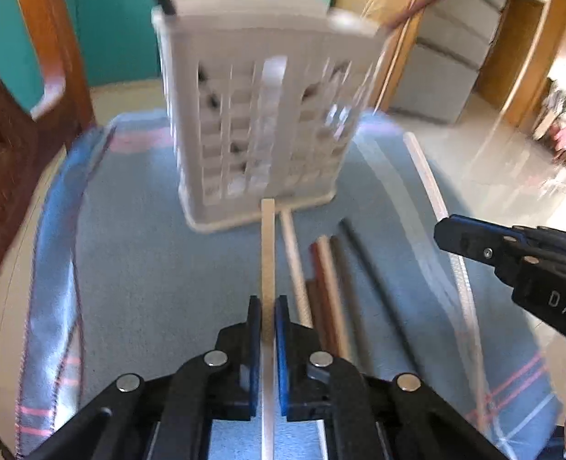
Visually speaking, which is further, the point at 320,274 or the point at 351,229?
the point at 351,229

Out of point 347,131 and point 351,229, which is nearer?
point 347,131

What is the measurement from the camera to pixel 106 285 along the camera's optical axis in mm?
173

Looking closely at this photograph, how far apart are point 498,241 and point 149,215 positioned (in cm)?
25.3

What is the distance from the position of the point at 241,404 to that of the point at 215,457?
11.1cm

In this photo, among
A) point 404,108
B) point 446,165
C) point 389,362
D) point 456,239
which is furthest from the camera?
point 404,108

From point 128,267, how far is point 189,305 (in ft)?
0.184

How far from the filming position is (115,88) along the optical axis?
1.162 m

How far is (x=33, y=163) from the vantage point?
0.429 feet

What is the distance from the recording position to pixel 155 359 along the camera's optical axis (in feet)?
0.511

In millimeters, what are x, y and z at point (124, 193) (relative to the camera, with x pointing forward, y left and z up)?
(223, 142, 33)

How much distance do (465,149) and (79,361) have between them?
6.659 feet

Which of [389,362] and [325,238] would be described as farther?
[325,238]

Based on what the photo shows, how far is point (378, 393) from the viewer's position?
0.228ft

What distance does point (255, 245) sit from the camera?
232mm

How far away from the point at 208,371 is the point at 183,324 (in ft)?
0.382

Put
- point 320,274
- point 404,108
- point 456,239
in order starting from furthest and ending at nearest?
point 404,108 > point 320,274 > point 456,239

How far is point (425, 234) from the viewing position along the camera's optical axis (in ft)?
0.868

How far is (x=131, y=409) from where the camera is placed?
0.175 ft

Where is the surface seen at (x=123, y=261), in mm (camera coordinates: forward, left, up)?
(189, 121, -23)

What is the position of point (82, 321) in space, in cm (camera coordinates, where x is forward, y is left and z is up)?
(15.3, 14.0, -6.4)

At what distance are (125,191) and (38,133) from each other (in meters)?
0.102

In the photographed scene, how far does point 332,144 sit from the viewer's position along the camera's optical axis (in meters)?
0.200
